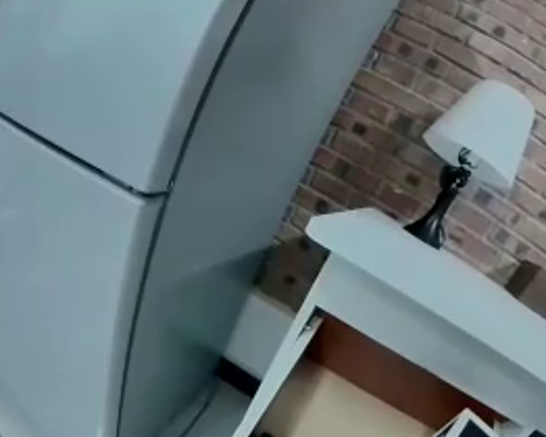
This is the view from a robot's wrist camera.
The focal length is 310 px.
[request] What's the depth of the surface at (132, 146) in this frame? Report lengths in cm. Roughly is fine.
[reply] Around 33 cm.
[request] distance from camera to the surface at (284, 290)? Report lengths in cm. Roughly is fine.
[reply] It's 95 cm away.
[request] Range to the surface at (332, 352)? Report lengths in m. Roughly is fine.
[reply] About 0.42 m.
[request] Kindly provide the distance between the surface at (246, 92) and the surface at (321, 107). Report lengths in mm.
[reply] About 315 mm.
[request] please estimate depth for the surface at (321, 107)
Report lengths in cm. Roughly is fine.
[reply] 69 cm.
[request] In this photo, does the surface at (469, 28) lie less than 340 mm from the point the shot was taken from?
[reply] no
